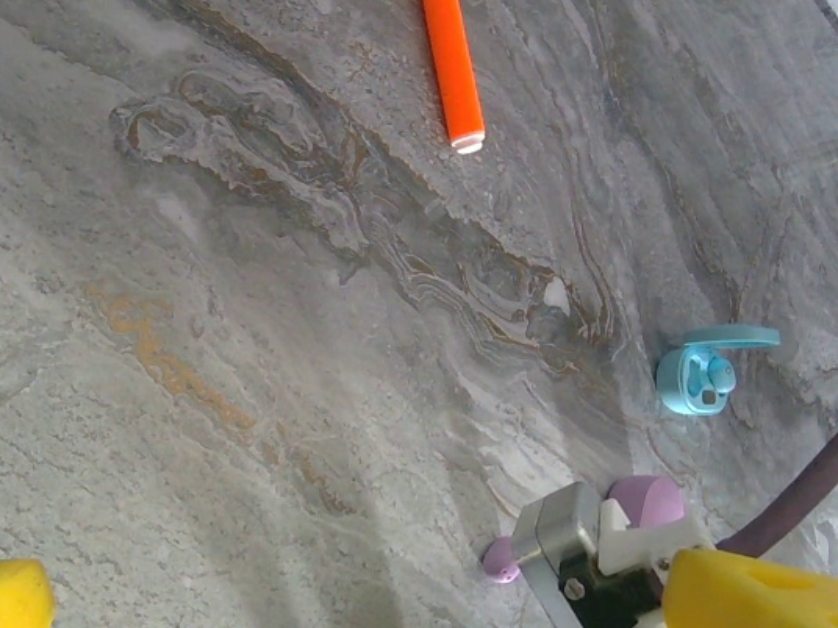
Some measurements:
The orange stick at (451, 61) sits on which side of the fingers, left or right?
Right, I think.
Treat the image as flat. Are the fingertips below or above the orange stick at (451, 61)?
The fingertips appear below the orange stick at (451, 61) in the image.
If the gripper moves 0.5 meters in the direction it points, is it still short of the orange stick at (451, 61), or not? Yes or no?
No
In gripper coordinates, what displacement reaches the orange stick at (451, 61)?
Move 0.043 meters to the right, 0.073 meters up and 0.236 meters forward.
